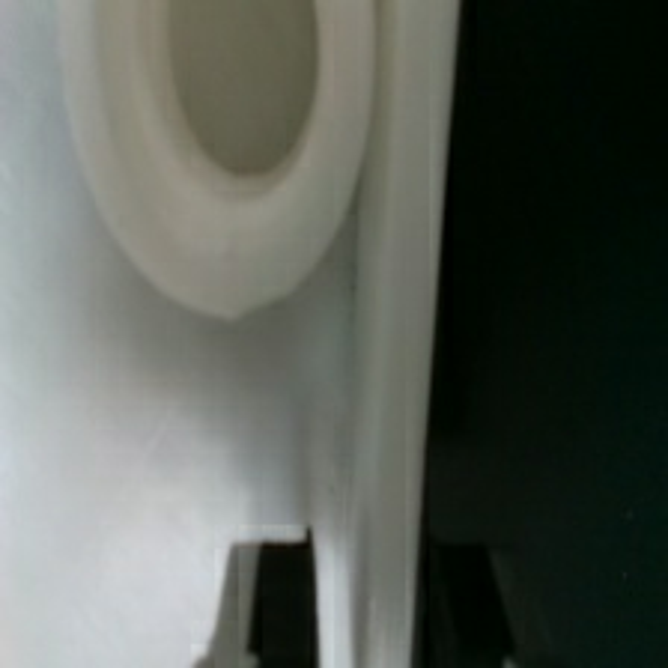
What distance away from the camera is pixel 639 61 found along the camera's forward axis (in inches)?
3.65

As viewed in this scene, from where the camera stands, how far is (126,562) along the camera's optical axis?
10.2cm

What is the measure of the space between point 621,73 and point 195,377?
0.091m

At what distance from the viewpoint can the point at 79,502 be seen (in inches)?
3.86

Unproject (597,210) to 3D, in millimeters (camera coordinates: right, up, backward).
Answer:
(54, 14, -98)

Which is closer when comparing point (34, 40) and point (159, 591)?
point (34, 40)

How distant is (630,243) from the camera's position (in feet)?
0.328

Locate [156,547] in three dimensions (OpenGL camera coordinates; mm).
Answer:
(-39, -27, -102)

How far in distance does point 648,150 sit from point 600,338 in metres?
0.023

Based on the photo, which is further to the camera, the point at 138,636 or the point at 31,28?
the point at 138,636

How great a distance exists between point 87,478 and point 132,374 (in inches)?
0.65

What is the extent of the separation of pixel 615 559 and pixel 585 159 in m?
0.057

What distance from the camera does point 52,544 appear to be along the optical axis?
0.325 ft

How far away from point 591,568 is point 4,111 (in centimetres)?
13.4

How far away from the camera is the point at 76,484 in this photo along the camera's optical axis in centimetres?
9.7

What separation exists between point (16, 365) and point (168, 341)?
2.9cm

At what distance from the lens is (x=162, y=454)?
0.322 ft

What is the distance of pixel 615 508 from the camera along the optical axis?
0.370ft

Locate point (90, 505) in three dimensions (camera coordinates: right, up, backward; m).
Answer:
(-0.052, -0.021, -0.098)

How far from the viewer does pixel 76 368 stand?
93 mm
